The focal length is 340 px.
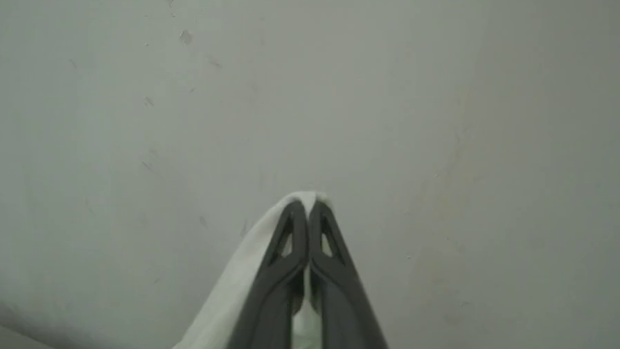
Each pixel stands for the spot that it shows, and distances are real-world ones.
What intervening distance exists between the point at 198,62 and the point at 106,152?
0.200 m

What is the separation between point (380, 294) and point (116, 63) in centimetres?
45.7

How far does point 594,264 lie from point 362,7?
0.377 metres

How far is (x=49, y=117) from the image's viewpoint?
1.595ft

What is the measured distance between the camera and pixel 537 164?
35.2cm

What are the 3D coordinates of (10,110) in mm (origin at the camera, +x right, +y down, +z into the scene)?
(-455, -97, 499)

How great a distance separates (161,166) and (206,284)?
18.9cm

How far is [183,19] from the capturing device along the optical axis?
0.402m

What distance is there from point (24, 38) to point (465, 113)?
1.926ft

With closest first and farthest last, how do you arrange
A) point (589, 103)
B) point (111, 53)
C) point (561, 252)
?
point (589, 103) → point (561, 252) → point (111, 53)

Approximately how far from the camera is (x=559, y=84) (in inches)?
12.75

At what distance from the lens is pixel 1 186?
556 millimetres

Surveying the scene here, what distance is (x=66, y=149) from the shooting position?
496 mm

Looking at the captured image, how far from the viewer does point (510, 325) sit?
0.418 metres

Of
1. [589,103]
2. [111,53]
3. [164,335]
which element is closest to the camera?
[589,103]

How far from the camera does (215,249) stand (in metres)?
0.487

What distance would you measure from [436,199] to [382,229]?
0.072 meters

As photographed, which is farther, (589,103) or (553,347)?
(553,347)

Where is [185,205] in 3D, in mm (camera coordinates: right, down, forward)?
(-173, 42, 473)

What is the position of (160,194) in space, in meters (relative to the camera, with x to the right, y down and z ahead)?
(-0.210, 0.028, 0.478)

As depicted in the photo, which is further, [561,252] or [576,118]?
[561,252]

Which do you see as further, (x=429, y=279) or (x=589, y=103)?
(x=429, y=279)

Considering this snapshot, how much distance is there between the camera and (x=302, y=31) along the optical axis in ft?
1.236
